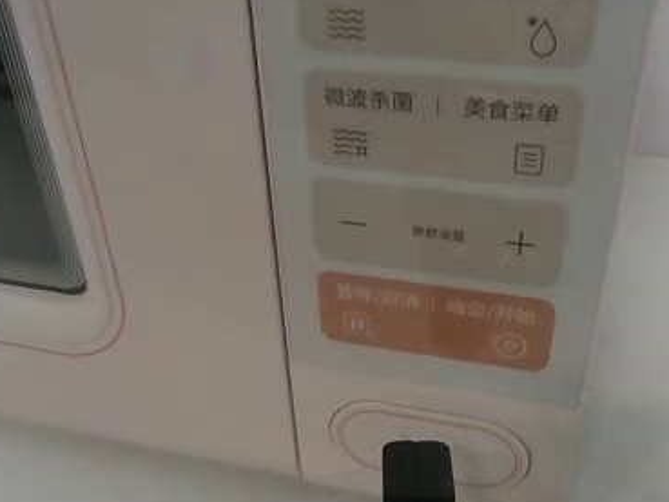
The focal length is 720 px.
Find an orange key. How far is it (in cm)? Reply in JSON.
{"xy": [434, 318], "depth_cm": 17.6}
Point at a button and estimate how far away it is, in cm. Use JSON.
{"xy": [483, 455], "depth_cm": 19.8}
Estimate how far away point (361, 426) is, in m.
0.204
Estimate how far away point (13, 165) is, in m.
0.192
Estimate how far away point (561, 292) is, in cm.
16.3
